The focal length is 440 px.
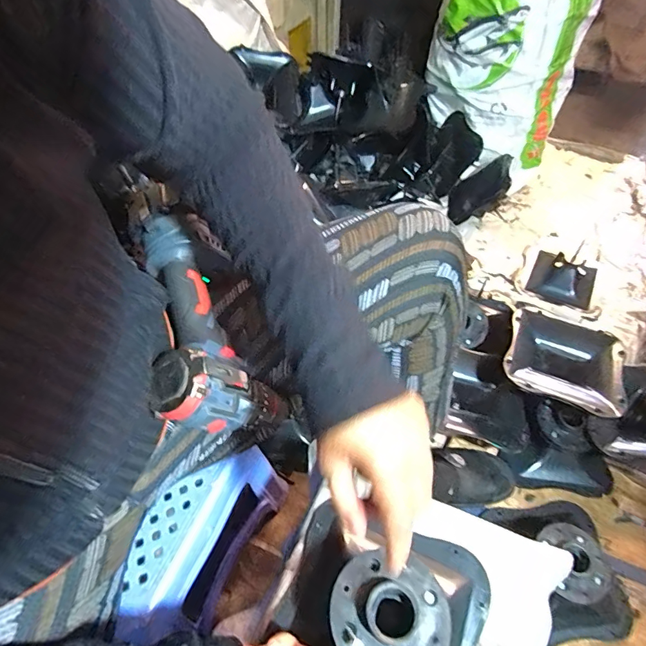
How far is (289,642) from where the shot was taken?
0.375 m

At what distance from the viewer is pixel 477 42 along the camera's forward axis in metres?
1.018

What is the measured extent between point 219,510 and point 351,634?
20.7 centimetres

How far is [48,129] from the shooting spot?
0.610 feet

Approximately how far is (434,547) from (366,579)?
0.113 m

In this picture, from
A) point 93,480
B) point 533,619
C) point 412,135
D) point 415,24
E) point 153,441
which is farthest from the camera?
point 415,24

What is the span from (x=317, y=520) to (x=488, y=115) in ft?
3.529

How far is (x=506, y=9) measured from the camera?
944 millimetres

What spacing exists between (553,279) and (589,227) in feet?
0.968

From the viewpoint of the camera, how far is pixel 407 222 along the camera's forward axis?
0.458 m

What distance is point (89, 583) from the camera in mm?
367

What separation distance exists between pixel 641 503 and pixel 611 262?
0.578m

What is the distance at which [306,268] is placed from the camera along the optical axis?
314 mm

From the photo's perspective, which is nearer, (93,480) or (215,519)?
(93,480)

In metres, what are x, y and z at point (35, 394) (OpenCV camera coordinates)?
(-0.130, 0.033, 0.199)

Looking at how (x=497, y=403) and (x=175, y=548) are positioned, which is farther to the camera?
(x=497, y=403)

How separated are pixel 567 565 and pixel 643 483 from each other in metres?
0.388

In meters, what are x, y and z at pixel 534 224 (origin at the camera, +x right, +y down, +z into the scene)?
(0.554, -0.257, 1.151)

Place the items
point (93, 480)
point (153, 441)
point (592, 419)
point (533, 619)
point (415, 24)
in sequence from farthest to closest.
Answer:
point (415, 24)
point (592, 419)
point (533, 619)
point (153, 441)
point (93, 480)

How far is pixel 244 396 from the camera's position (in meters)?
0.387

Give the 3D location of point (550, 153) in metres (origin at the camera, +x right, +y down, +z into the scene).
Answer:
(0.702, -0.523, 1.357)

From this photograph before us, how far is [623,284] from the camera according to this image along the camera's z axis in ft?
3.380
